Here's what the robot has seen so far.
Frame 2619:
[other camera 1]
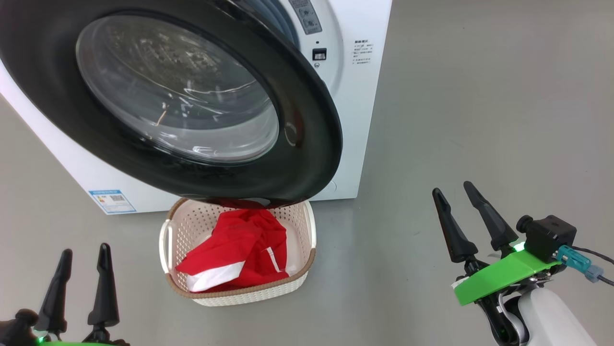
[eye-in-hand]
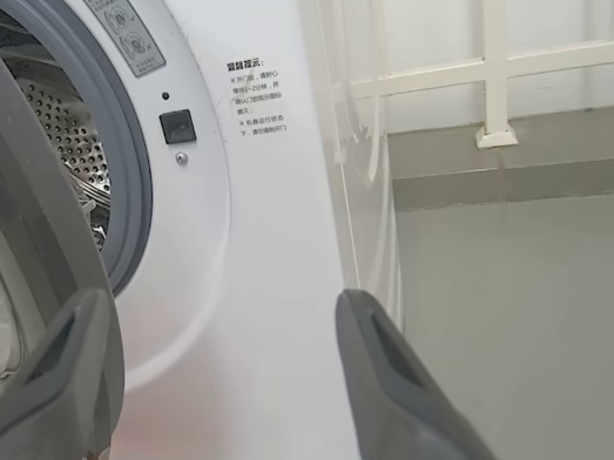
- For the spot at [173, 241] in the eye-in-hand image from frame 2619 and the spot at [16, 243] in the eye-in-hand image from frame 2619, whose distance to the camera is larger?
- the spot at [173, 241] in the eye-in-hand image from frame 2619
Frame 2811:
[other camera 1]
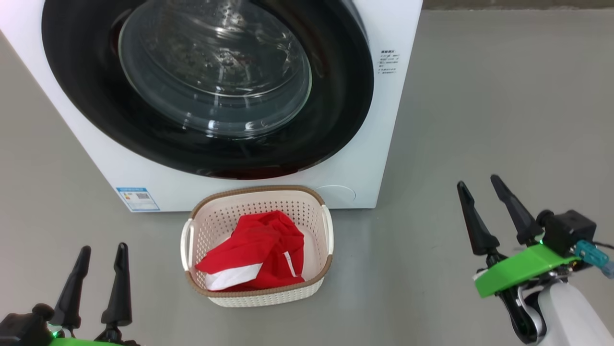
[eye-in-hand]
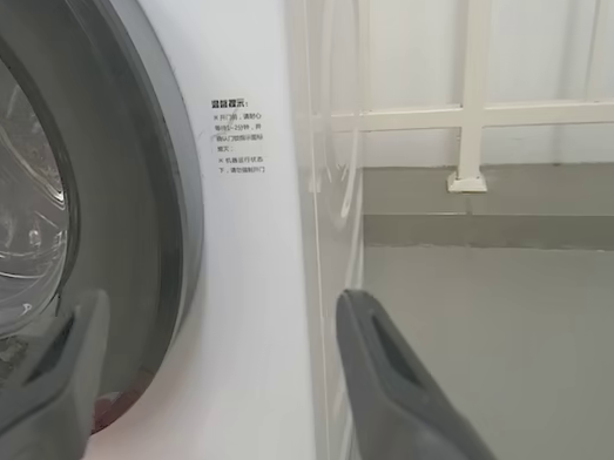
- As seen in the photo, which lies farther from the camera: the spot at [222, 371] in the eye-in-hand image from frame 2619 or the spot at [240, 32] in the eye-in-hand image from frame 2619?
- the spot at [222, 371] in the eye-in-hand image from frame 2619
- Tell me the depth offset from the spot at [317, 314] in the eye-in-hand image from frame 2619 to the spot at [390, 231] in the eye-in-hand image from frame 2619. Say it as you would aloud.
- twenty-eight centimetres
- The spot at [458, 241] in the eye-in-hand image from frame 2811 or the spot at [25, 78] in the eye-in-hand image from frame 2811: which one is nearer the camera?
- the spot at [25, 78] in the eye-in-hand image from frame 2811
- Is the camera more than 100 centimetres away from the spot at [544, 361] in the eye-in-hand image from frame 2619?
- no
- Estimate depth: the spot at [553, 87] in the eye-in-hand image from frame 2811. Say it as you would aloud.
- one hundred four centimetres
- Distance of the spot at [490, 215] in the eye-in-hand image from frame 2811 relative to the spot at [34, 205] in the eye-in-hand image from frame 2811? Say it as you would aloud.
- eighty centimetres
